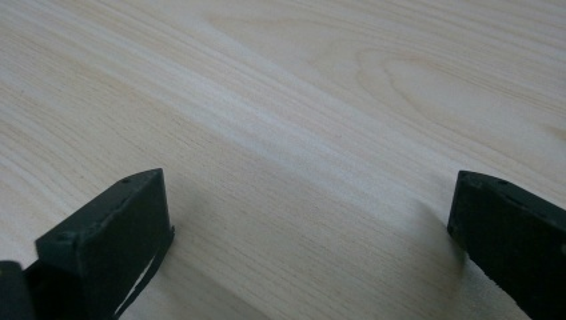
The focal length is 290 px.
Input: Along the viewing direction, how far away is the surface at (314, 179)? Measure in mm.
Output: ~106 millimetres.
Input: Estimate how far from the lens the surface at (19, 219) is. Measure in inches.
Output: ~4 inches.
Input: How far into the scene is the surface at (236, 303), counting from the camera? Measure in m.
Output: ~0.09 metres.
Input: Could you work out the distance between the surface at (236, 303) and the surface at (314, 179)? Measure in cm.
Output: ~5 centimetres.
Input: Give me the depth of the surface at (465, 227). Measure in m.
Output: ~0.08 metres.
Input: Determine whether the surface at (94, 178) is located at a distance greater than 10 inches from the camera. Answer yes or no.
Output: No.
